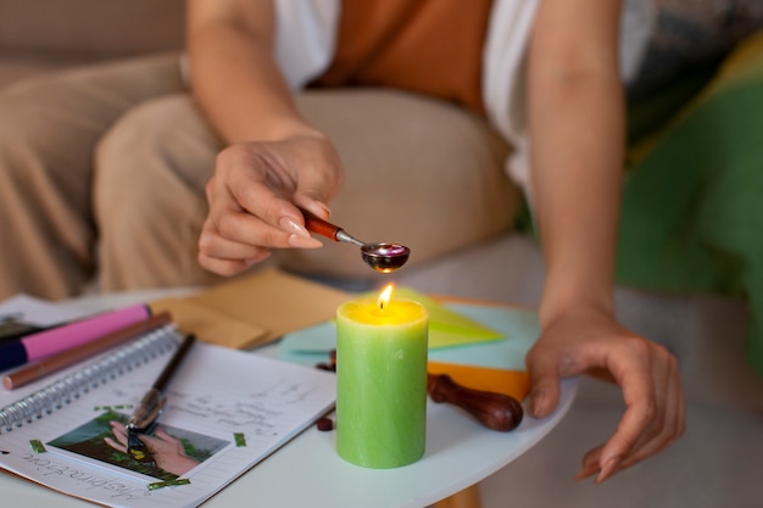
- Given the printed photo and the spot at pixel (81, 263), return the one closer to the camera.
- That's the printed photo.
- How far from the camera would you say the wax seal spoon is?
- It's 38.2 inches away.
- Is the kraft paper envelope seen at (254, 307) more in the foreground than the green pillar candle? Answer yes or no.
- No
